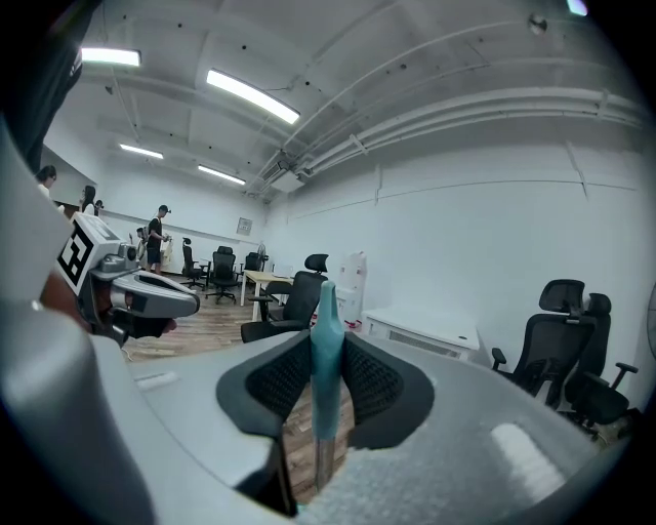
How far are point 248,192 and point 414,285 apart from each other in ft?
16.75

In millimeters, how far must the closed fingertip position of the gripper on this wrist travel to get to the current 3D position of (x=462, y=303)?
1585

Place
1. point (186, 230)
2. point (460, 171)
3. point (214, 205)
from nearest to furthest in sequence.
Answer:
1. point (460, 171)
2. point (186, 230)
3. point (214, 205)

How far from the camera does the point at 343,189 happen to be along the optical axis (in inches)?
97.05

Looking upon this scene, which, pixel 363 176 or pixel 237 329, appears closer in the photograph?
pixel 237 329

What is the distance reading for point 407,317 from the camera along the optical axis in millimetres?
1173

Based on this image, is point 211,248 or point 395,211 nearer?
point 395,211

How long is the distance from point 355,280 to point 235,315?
206.7cm

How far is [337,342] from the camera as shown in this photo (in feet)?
0.30

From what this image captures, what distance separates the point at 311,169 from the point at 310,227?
3.513ft

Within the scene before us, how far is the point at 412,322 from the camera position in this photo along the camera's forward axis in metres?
1.05

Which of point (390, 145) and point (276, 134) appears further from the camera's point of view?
point (276, 134)

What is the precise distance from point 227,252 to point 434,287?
12.235ft

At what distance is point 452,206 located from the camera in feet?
4.09

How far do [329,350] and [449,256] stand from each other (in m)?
1.62

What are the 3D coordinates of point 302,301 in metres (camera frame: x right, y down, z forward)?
(-0.226, 0.396, 1.371)

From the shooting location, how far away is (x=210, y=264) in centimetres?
347.8

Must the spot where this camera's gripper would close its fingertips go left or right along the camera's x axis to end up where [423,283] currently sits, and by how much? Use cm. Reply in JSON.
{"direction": "right", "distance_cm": 95.9}

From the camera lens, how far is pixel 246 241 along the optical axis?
4755mm

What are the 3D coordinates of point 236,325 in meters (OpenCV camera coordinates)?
(-1.339, 0.982, 1.974)

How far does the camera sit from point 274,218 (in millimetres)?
4540

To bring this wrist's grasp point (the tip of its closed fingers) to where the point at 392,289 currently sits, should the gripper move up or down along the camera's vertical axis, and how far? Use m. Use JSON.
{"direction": "down", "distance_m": 0.292}

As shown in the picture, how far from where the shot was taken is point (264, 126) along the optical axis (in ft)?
6.83

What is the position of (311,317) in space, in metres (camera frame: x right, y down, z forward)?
(-0.138, 0.488, 1.233)

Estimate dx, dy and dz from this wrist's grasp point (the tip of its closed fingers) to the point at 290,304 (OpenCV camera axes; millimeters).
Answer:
(-360, 397, 1367)

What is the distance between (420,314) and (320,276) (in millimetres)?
1012

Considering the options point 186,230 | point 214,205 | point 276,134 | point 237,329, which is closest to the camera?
point 237,329
